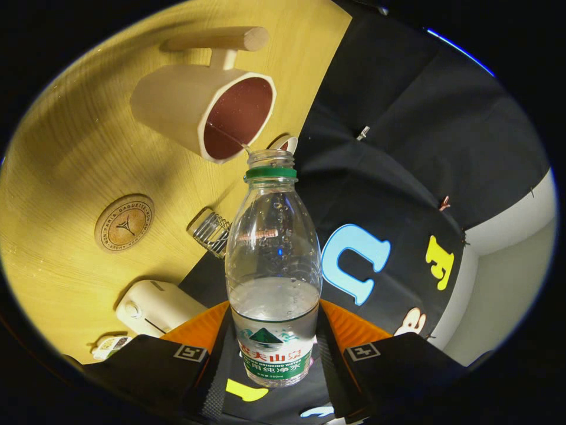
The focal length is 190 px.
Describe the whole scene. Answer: A gripper with orange and black fingers holds a clear plastic bottle with a green ring at its neck, partly filled with clear liquid. Above it, a pale mug with a reddish-brown inside is tipped towards the bottle's open mouth. Around them are a wooden surface with a round coaster and black fabric with colourful letter shapes.
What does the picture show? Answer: A fisheye view of a gripper holding a clear plastic bottle near a tilted mug, with a wooden surface and black fabric behind.
Range to the round cork coaster at x=125, y=223 in mm? Answer: 184 mm
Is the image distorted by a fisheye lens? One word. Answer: Yes
What's the range from the camera to the point at x=184, y=308 in mm? Answer: 262 mm
